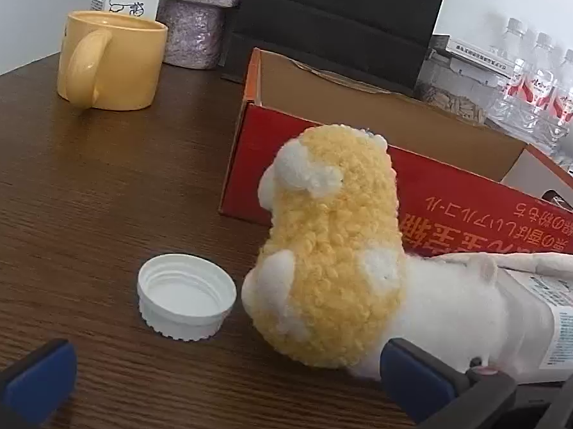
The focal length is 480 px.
**With only the camera's flash as light, would the white screw cap located at 187,297 receive less flash light than the yellow mug?
A) no
B) yes**
A

**Sweeping your eyes across the image from right to left, which do you reach first, the yellow mug or the white bottle located at 572,323?
A) the white bottle
B) the yellow mug**
A

**Panning a tight window horizontally from the white bottle located at 572,323 toward the yellow mug: is that a pan to the right or left?
A) left
B) right**
A

**To make 'the white bottle located at 572,323 is ___ the camera than the yellow mug' true, which would you put in the blank, farther from or closer to?
A) closer to
B) farther from**
A

